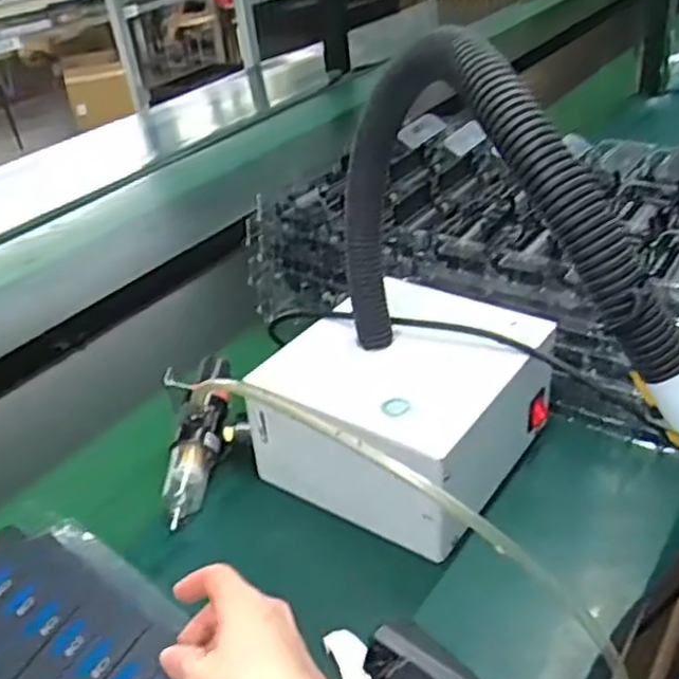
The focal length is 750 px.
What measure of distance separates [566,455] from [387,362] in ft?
0.611

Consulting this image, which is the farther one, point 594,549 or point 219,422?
point 219,422

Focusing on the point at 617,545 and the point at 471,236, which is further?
the point at 471,236

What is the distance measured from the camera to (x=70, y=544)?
1.810ft

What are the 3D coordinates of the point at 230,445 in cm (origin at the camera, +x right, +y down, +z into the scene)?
(-8.9, 8.7, 61.3)

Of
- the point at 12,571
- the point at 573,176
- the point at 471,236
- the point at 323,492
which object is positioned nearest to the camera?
the point at 573,176

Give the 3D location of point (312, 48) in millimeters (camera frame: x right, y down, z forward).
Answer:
(-67, -736, 1957)

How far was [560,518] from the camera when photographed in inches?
21.90

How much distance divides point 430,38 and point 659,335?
21.6 centimetres

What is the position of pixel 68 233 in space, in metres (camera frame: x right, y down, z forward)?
(-0.404, -0.157, 1.149)

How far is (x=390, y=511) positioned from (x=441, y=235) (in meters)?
0.271

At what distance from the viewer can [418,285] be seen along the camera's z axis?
2.190 feet

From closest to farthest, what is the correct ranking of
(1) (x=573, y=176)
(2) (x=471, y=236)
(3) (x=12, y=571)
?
(1) (x=573, y=176), (3) (x=12, y=571), (2) (x=471, y=236)

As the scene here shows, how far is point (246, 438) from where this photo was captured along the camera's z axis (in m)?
0.605

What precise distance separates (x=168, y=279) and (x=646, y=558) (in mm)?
647

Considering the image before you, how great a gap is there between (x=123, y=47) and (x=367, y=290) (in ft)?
6.813

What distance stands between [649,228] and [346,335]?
28.2 cm

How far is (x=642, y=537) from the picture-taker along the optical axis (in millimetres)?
526

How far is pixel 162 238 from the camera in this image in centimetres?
116.4

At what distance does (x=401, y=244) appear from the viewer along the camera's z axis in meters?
0.691

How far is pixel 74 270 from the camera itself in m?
1.116

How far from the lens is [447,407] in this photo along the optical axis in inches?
20.27

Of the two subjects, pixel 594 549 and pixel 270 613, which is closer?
pixel 270 613
